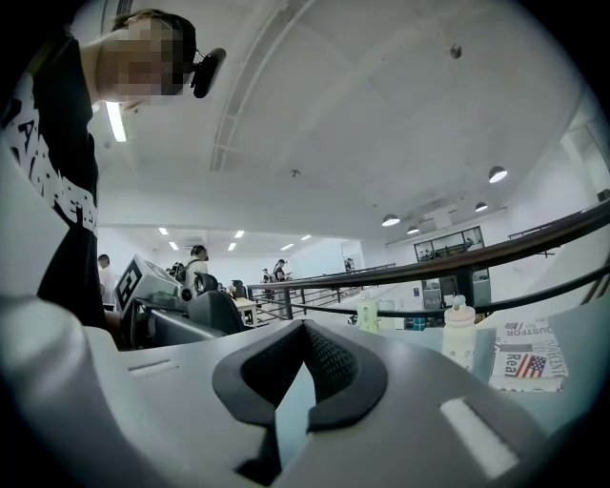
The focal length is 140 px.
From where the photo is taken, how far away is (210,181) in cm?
258.9

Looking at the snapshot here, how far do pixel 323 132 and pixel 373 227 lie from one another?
4.35 meters

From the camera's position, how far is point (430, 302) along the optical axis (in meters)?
5.47

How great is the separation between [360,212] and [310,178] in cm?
253.7

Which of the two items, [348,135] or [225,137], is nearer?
[225,137]

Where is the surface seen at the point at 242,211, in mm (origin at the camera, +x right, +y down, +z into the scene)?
(-1377, -820, 2988)

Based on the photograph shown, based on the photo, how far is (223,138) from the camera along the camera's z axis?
201.5cm

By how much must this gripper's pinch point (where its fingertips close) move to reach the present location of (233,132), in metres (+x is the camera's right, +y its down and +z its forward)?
(-1.230, -2.039, 1.834)

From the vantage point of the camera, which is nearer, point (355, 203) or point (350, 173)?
point (350, 173)

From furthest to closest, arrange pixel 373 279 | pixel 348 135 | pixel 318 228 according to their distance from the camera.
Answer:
pixel 318 228 > pixel 348 135 > pixel 373 279

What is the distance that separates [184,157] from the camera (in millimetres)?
2146

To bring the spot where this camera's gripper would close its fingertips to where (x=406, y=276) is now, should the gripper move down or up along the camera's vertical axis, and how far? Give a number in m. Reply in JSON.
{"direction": "down", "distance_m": 0.080}

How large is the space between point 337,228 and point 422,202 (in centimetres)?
385.0

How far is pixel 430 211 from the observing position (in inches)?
187.57

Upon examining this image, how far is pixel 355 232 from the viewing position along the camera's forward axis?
5079 mm

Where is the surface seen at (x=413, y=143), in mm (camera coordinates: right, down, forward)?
(2552, -2474, 2476)

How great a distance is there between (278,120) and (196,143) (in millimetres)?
1589

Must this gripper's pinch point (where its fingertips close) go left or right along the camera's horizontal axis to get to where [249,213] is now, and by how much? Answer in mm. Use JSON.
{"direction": "left", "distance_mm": 1246}

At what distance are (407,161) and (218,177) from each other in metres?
4.66

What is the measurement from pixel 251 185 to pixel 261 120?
142.4cm

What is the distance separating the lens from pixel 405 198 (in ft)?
14.82

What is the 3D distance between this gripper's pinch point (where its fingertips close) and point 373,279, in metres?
0.72

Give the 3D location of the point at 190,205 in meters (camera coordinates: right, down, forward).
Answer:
(-2.289, -0.855, 2.372)

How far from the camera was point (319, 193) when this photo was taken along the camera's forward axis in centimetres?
404.9

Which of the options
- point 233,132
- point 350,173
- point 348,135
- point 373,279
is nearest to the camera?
point 373,279

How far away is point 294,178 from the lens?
356.9cm

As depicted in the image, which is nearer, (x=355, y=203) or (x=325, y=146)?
(x=325, y=146)
